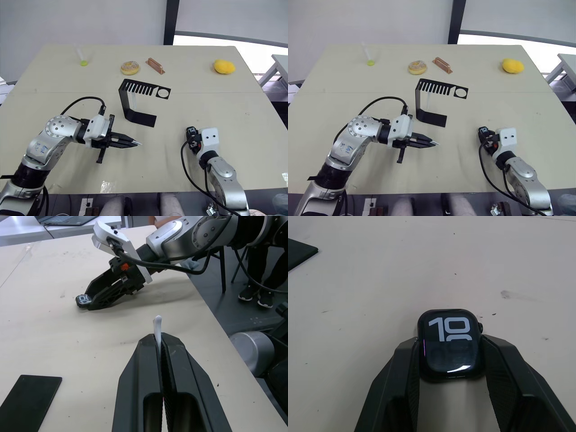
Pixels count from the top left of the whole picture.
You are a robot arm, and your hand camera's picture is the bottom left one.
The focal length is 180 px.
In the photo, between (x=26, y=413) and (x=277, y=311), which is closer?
(x=26, y=413)

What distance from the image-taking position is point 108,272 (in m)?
0.294

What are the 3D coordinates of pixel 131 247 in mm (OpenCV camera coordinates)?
(-17, -107, 249)

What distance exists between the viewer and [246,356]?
13.84 inches

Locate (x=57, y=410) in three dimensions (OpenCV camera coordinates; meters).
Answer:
(-0.094, 0.094, 0.191)

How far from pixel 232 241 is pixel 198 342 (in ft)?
0.574

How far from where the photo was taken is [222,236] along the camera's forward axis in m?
0.262

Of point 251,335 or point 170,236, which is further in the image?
point 251,335

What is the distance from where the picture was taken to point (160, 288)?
34.0 cm

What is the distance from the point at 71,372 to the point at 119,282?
14.9 centimetres

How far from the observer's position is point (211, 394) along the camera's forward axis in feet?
0.203

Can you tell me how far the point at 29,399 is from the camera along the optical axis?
7.80 inches

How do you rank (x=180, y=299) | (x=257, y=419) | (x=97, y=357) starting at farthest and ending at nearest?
1. (x=180, y=299)
2. (x=97, y=357)
3. (x=257, y=419)

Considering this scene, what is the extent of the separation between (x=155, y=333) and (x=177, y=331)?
0.171 m

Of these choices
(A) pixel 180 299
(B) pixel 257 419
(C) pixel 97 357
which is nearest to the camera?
(B) pixel 257 419

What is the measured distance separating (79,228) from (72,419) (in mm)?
897

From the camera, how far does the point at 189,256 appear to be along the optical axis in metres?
0.276

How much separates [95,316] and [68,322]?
4.5cm

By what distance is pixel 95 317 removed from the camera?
295 mm

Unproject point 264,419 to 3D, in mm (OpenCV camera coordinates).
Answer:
(114, 91, 167)

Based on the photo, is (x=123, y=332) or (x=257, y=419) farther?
(x=123, y=332)

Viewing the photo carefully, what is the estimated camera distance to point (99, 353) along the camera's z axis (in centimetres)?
24.1

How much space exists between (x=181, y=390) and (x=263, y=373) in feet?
1.181
